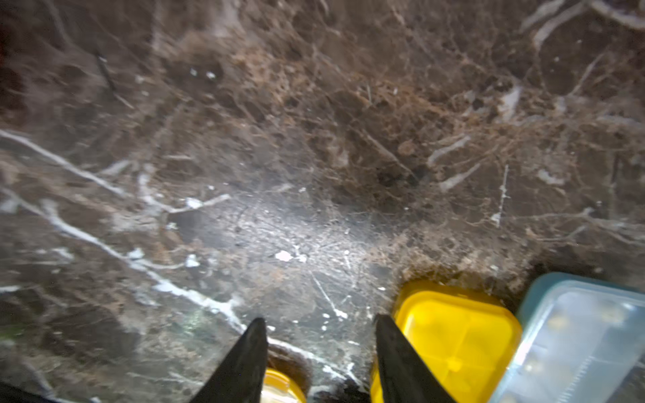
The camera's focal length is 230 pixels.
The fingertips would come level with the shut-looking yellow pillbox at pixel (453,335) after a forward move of 1 inch.
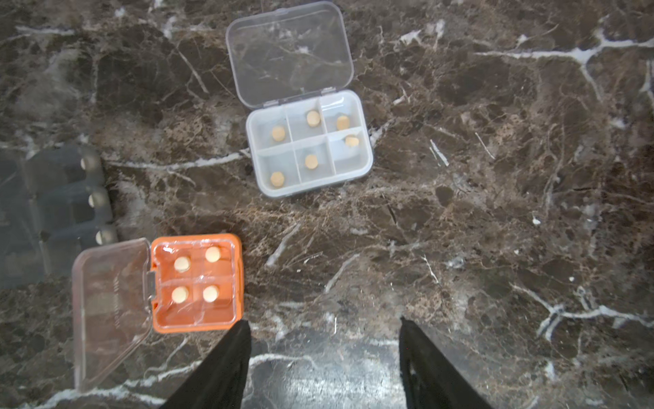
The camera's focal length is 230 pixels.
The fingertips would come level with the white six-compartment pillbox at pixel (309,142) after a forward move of 5 inches.
